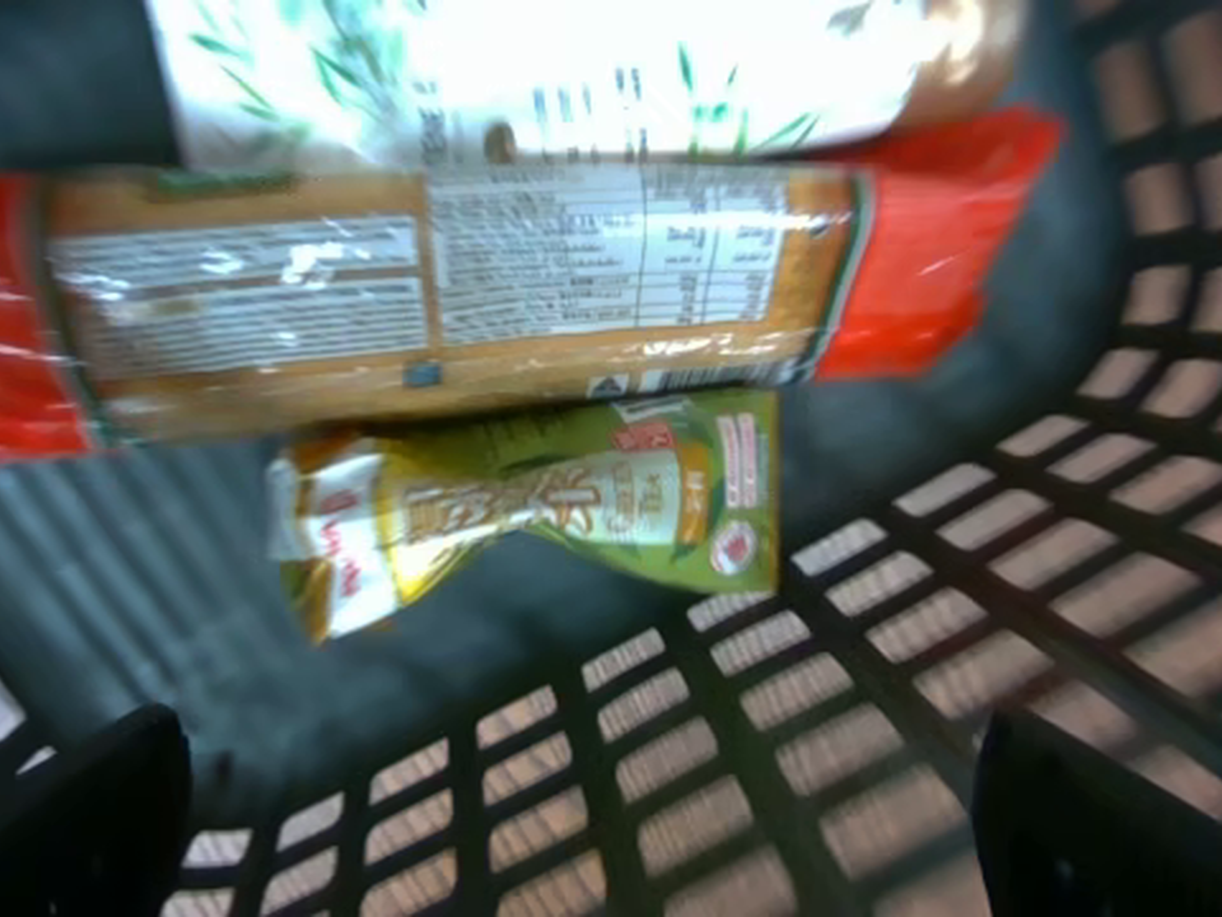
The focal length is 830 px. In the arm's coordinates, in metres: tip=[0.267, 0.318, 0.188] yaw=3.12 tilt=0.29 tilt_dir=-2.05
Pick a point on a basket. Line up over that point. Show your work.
Basket: at (1177, 635)
Where the gripper would land: (506, 516)
Offset right in the picture ≈ 0.148 m
Offset up in the picture ≈ -0.020 m
Picture right, in the arm's axes = (cos(yaw), sin(yaw)) = (cos(3.12), sin(3.12)) = (-1.000, 0.022)
Picture up, in the arm's axes = (-sin(yaw), cos(yaw)) = (-0.022, -1.000)
Move = offset right · picture right + offset up · picture up = 0.148 · (-1.000, 0.022) + (-0.020) · (-0.022, -1.000) = (-0.148, 0.023) m
Target = tip + move = (0.267, 0.318) + (-0.148, 0.023) = (0.119, 0.341) m
Length of the move = √((-0.148)² + 0.023²) = 0.150 m
Lined up before moving (within 0.02 m)? 0.150 ≥ 0.02, so no
